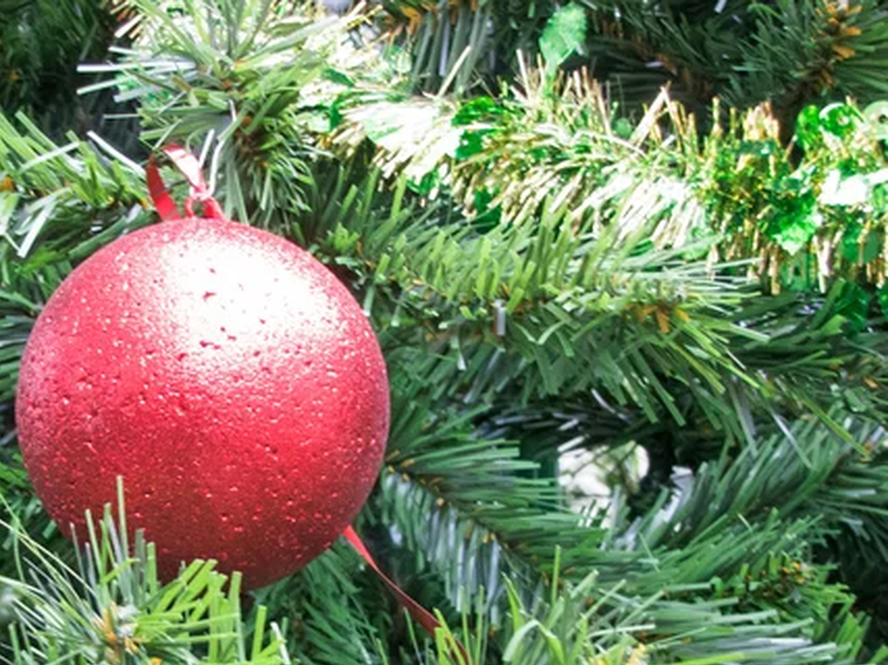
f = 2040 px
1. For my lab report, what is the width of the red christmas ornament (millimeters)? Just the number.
77
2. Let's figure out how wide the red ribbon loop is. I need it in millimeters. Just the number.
13
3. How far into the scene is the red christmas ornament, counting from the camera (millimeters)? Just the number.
421
